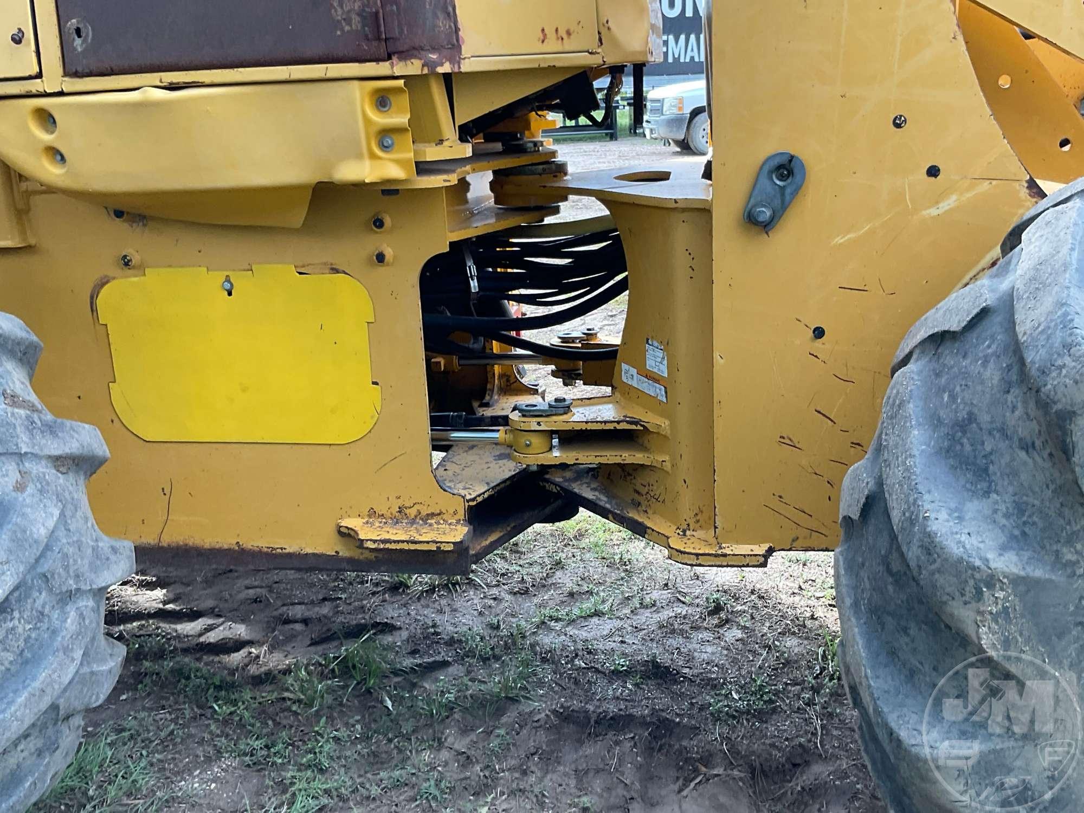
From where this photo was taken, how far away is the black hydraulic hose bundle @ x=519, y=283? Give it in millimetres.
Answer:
about 3793 mm
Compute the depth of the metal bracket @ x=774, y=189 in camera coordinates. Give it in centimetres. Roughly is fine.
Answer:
about 292 cm
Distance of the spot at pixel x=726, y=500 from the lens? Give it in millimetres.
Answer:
about 3122 mm
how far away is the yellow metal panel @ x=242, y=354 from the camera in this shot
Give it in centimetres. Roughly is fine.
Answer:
about 322 cm
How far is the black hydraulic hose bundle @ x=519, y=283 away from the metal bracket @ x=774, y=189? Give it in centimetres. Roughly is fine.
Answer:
about 101 cm
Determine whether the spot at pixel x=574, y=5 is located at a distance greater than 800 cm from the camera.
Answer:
no
